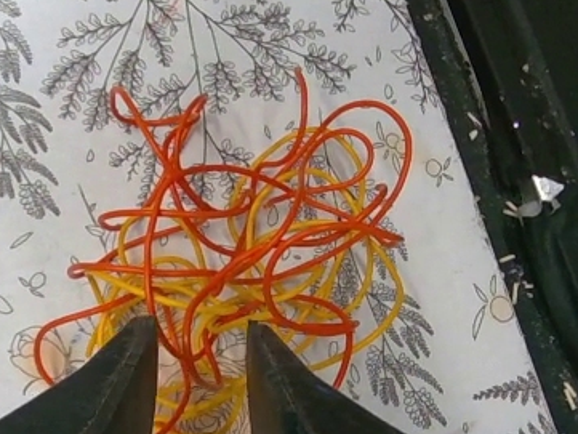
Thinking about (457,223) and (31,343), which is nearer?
(31,343)

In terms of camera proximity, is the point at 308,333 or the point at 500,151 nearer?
the point at 308,333

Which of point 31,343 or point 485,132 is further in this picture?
point 485,132

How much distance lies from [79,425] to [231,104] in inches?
6.01

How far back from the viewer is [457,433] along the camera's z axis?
205 mm

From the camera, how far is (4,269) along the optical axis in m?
0.193

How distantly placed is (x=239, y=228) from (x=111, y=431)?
131 millimetres

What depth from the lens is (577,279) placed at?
228 millimetres

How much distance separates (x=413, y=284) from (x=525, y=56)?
0.095 m

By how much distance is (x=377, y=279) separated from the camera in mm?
212

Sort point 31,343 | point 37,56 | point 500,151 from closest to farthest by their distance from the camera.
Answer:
point 31,343 < point 37,56 < point 500,151

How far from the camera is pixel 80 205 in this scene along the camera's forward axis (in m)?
0.202

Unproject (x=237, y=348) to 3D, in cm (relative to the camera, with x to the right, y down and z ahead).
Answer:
(-1.6, 4.2, 19.9)

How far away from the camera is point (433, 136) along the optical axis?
0.745 ft

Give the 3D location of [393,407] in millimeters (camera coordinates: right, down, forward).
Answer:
(33, 61, 203)

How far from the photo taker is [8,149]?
0.202 metres

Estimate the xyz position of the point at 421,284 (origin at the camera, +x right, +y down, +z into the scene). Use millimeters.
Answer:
(43, 23, 214)

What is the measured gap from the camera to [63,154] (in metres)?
0.204

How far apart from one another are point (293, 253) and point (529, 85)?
0.107 metres

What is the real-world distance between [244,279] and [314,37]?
9.0 cm

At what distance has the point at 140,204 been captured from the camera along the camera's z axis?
20.5 cm

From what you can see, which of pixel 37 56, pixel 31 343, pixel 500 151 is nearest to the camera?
pixel 31 343

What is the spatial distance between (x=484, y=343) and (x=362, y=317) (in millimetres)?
41
